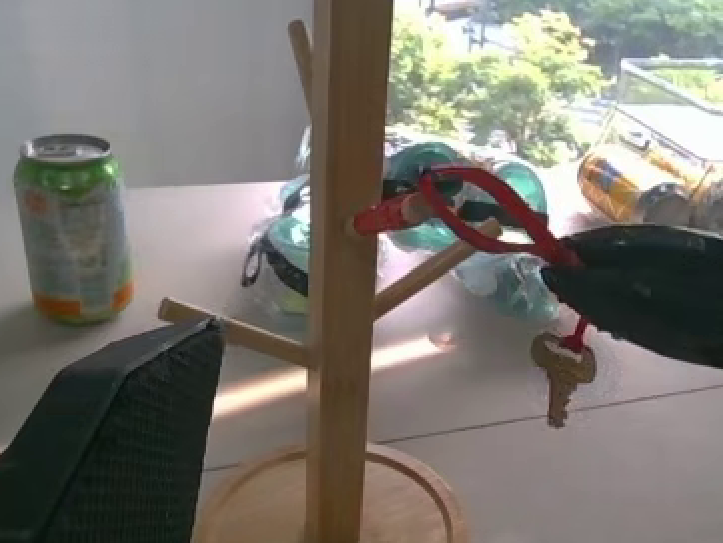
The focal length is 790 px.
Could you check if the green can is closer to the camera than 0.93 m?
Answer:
Yes.
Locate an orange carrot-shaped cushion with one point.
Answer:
No orange carrot-shaped cushion visible.
